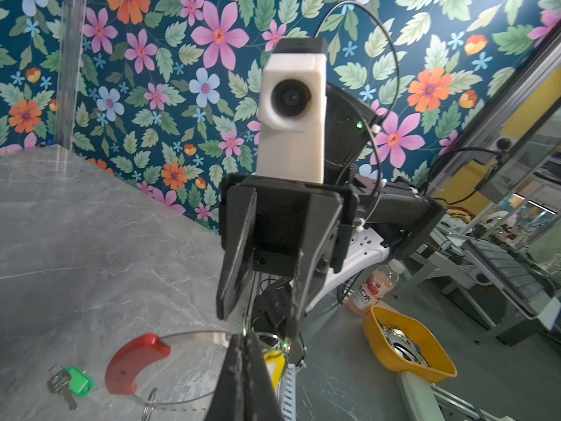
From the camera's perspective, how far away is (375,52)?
1.891 feet

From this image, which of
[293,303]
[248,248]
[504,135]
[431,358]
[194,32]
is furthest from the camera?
[431,358]

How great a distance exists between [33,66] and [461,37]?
99.4 centimetres

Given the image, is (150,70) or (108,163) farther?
(108,163)

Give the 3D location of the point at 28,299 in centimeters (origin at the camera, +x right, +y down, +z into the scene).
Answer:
(-41.1, 13.6, 32.4)

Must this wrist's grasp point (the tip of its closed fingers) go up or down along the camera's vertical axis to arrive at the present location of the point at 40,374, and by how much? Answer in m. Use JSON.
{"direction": "down", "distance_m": 0.161}

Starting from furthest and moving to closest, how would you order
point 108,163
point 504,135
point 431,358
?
point 431,358
point 108,163
point 504,135

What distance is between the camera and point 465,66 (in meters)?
0.59

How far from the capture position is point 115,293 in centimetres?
41.3

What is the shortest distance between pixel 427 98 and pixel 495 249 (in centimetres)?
36.8

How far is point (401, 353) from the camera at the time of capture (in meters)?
0.72

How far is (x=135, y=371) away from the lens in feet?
0.41

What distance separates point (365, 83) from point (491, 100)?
27.5cm

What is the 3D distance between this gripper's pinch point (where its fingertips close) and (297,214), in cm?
9.6

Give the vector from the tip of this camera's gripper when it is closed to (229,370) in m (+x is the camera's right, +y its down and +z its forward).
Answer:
(-0.001, -0.005, -0.020)

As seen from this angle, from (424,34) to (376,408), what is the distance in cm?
77.1

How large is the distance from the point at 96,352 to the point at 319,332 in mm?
501

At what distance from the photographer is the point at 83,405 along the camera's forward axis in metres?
0.28

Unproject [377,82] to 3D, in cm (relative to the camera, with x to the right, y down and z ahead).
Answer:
(22.2, -28.3, 60.2)

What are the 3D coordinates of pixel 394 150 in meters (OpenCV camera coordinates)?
(0.289, -0.146, 0.664)

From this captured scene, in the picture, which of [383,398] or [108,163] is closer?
[383,398]

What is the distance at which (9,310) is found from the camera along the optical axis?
0.30m

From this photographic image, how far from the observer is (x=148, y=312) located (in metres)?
0.42

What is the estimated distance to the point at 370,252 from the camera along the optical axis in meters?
0.46

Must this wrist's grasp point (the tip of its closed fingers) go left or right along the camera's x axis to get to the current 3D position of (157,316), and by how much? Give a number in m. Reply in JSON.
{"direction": "left", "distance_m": 0.227}

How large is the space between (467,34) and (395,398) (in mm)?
776

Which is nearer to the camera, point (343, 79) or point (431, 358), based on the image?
point (343, 79)
